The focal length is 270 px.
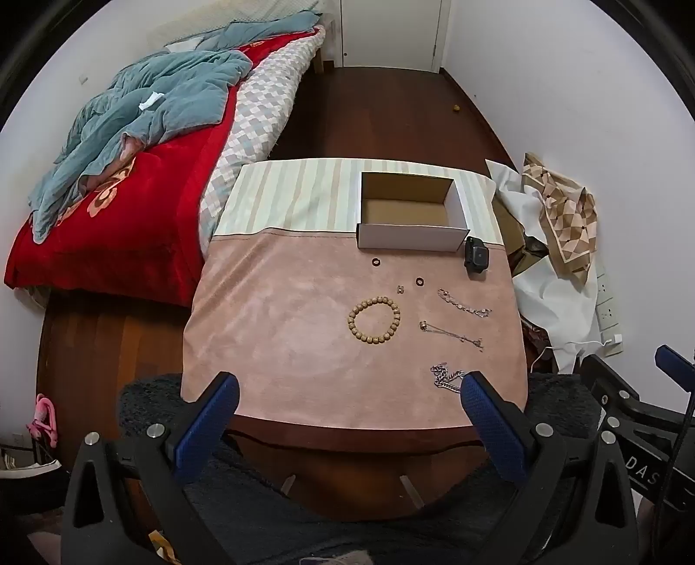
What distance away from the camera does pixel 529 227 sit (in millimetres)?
768

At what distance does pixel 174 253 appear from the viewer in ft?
1.614

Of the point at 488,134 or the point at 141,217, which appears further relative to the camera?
the point at 488,134

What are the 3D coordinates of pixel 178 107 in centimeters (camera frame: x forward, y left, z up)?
(50.8, 49.7, 54.7)

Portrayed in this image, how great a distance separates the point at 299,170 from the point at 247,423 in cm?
50.2

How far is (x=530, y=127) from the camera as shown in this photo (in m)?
0.852

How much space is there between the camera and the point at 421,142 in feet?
4.042

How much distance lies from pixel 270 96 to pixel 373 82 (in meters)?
1.376

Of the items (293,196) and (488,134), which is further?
(488,134)

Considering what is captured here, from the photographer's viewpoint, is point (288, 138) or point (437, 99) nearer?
point (288, 138)

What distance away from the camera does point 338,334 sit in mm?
397

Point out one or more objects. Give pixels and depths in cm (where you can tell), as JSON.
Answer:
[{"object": "watch", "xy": [475, 255], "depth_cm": 39.7}, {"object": "bench", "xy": [269, 330], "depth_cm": 39.9}, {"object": "bead bracelet", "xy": [373, 320]}, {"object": "open box", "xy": [410, 237], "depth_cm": 41.5}]

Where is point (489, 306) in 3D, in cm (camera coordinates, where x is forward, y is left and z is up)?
(41.1, -23.9, -1.9)

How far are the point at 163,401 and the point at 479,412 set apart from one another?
0.438m

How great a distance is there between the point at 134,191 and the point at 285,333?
540 millimetres

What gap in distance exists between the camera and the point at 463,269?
0.438m

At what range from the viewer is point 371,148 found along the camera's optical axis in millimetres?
1201

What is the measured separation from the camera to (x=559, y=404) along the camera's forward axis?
28.8 cm
